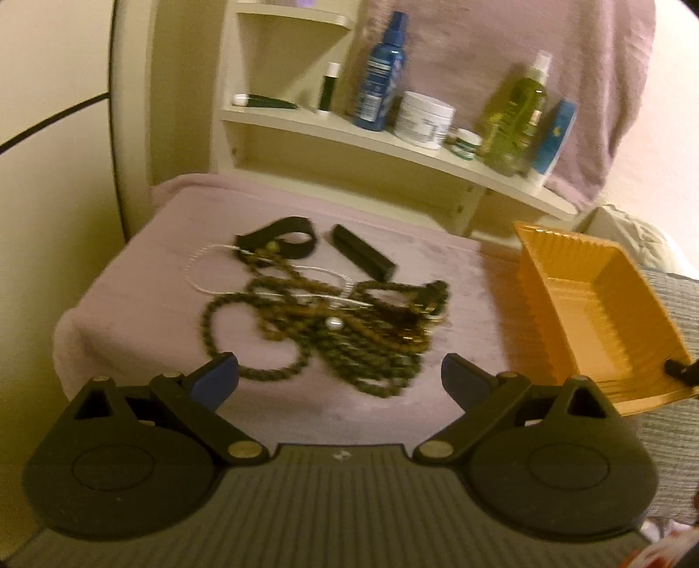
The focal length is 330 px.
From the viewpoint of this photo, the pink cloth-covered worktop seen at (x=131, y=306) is 21.4 cm away.
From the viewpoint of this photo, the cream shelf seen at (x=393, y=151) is 33.1 cm away.
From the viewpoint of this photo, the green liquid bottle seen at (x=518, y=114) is 31.5 cm away.
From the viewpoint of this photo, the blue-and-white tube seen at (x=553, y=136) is 33.7 cm away.
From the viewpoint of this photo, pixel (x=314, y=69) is 35.5 cm away.
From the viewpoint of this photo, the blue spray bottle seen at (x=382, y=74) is 30.3 cm away.
